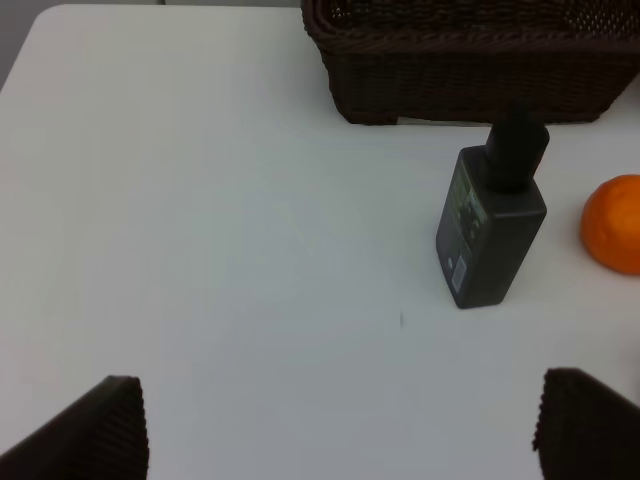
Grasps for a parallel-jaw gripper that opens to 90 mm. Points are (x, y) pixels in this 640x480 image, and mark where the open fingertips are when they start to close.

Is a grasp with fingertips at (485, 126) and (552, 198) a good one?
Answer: Yes

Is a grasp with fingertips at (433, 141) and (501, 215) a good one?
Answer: No

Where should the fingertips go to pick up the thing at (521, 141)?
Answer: [[451, 155], [560, 159]]

